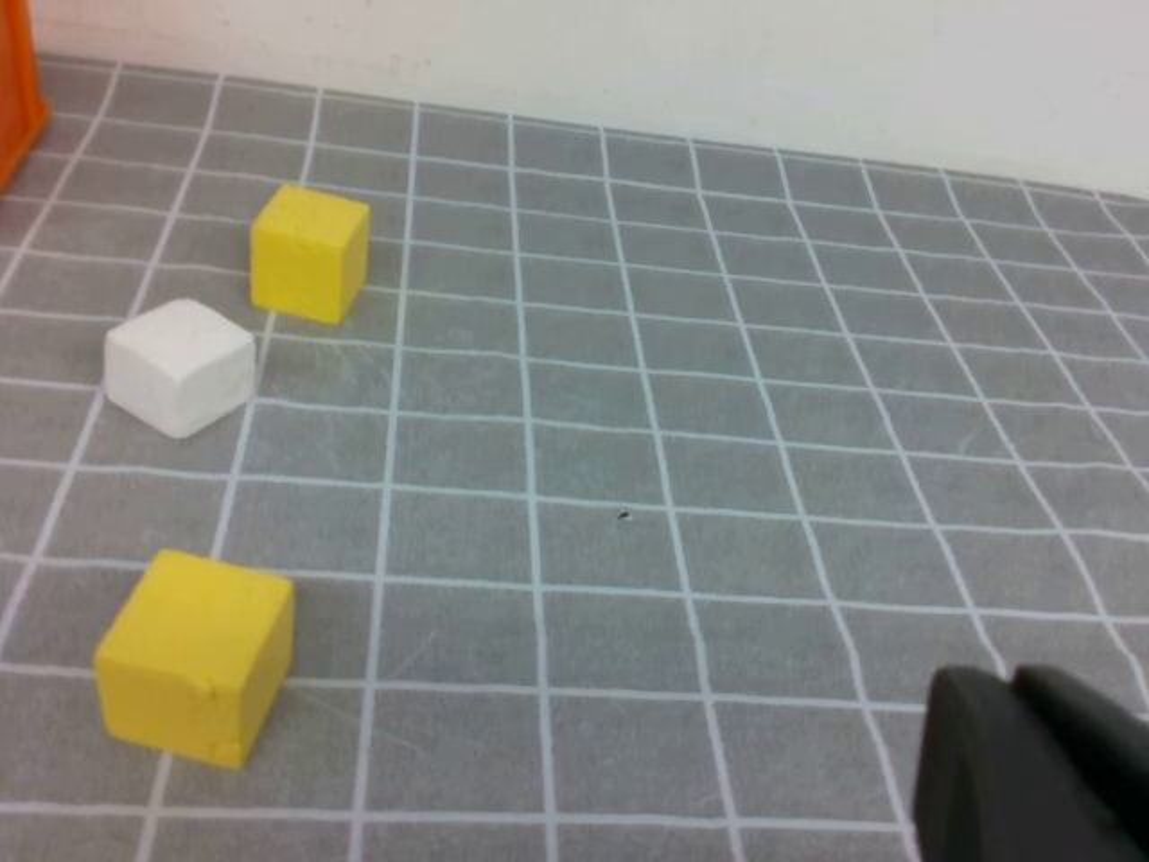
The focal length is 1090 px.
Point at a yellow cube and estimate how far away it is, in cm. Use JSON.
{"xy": [192, 656], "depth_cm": 26.0}
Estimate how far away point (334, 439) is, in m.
0.377
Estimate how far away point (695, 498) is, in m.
0.389
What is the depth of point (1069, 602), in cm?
38.4
